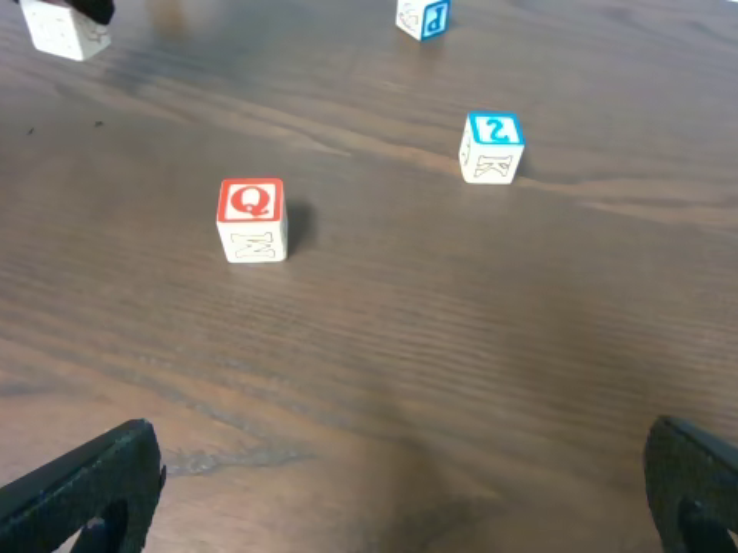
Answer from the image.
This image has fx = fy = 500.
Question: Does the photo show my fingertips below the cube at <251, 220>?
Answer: yes

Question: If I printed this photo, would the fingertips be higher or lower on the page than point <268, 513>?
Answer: higher

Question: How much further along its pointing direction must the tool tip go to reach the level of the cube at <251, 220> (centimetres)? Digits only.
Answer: 15.1

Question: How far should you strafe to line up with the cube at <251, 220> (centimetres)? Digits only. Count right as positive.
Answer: -6.8

